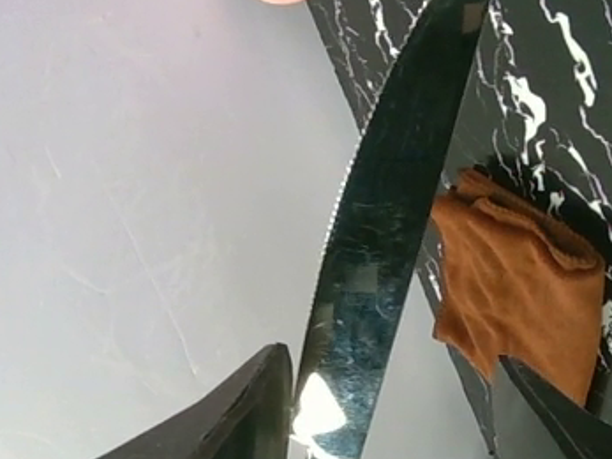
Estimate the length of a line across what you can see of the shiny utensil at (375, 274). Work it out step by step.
True span ~ 1.7 cm
Endpoints: (324, 260), (408, 284)
Apparent span = sqrt((408 - 324)**2 + (284 - 260)**2) = 87 px
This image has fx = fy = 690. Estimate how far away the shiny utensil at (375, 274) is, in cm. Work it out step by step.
Distance = focal length * true span / apparent span = 690 * 1.7 / 87 = 13.5 cm
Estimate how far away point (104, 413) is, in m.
0.60
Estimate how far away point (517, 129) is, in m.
0.44
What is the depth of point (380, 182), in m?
0.13
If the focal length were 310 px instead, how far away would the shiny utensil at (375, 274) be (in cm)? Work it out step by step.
Distance = focal length * true span / apparent span = 310 * 1.7 / 87 = 6.1 cm
